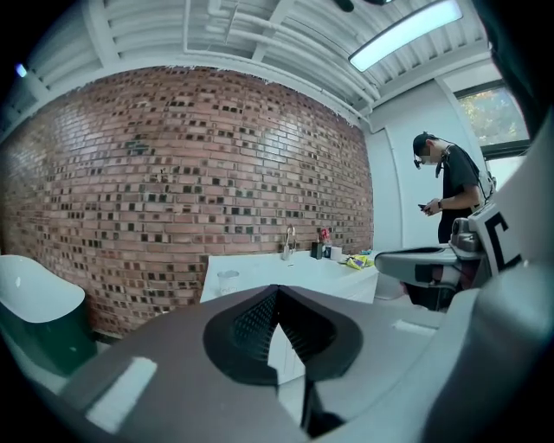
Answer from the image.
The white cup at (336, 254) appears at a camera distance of 37 inches.
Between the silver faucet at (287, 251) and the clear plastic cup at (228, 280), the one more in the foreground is the clear plastic cup.
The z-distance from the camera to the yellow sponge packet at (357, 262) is 29 inches.
